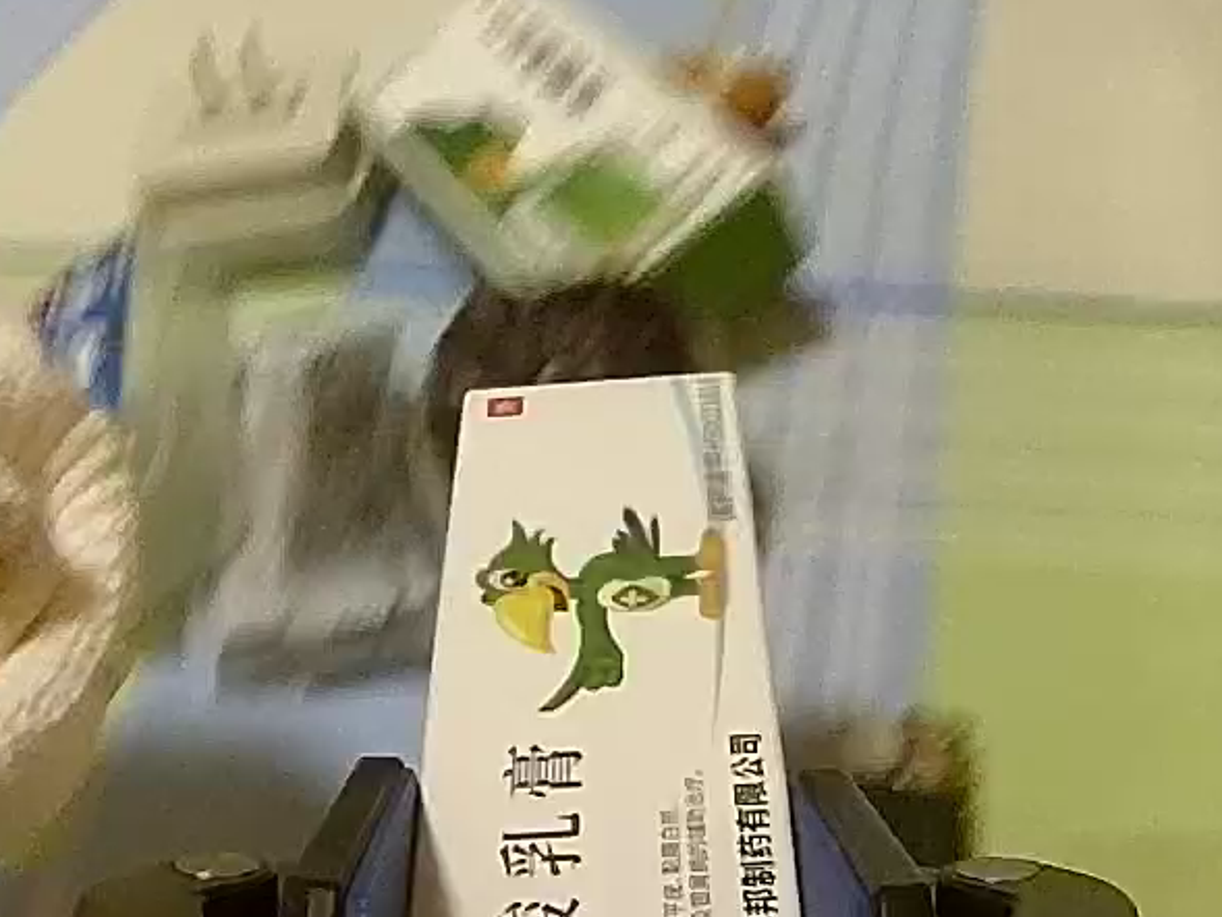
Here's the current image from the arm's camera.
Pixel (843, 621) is 0 mm above the work surface.
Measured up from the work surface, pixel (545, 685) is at 101 mm.
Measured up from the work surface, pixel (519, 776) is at 101 mm.
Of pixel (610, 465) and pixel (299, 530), pixel (610, 465) is higher.
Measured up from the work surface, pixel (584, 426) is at 98 mm.
